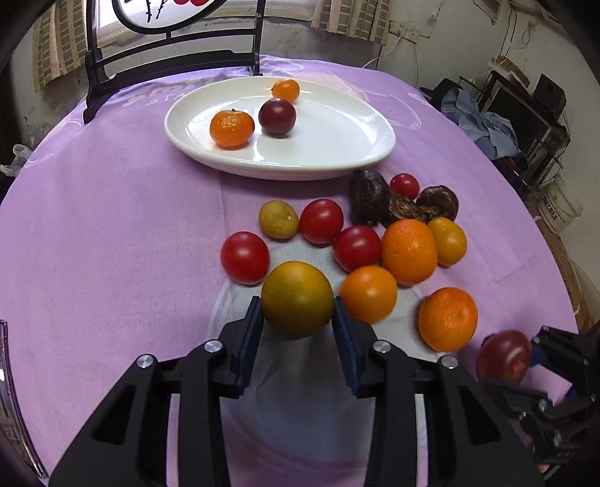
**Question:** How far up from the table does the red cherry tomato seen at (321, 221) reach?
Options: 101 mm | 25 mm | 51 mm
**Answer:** 25 mm

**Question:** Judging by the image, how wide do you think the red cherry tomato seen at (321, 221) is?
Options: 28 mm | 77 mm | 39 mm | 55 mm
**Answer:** 28 mm

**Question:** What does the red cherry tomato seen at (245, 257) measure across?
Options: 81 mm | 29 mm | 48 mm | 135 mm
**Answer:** 29 mm

